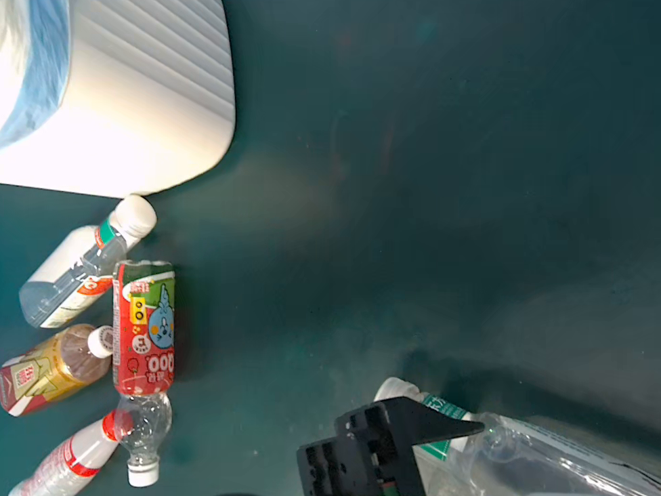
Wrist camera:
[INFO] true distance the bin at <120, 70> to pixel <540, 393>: 35.5 cm.
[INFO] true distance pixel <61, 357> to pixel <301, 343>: 27.7 cm.
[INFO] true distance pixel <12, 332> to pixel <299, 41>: 55.4 cm.
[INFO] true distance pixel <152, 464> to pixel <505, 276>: 37.0 cm.
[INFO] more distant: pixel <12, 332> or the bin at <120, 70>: Pixel <12, 332>.
